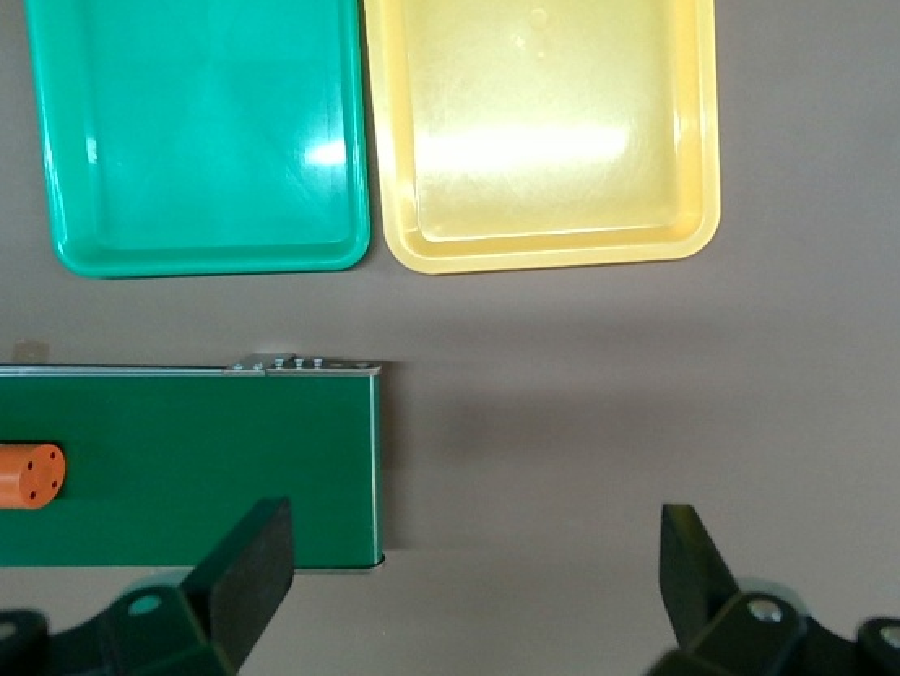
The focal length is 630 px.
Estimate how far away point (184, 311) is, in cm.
52.5
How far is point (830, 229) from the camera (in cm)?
52.2
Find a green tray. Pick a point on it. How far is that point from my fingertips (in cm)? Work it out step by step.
Where the fingertips would meet: at (482, 517), depth ≈ 16.4 cm
Green tray: at (197, 43), depth ≈ 50.2 cm
Forward = object depth - fingertip depth = 50.2 - 16.4 = 33.8 cm
Right of the fingertips ≈ -25.2 cm
Down from the fingertips ≈ -25.7 cm
Straight-line distance = √(forward² + right² + down²) = √(33.8² + (-25.2)² + (-25.7)²) = 49.4 cm
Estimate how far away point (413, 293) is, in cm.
52.4
